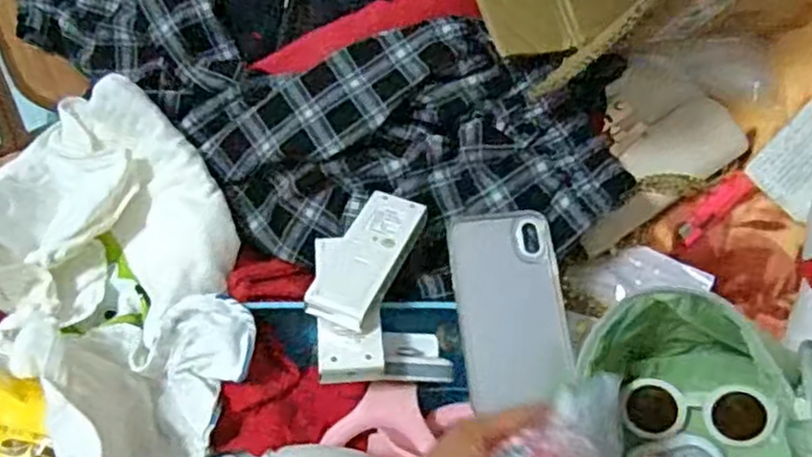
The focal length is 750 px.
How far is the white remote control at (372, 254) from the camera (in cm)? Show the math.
Edge pixels: (391, 194), (322, 319)
Actual span across the view ≈ 10.5 cm
Span in pixels = √((391 − 322)² + (319 − 194)²) = 143 px
Distance = focal length × actual span ÷ span in pixels = 750 × 10.5 ÷ 143 = 55.1 cm
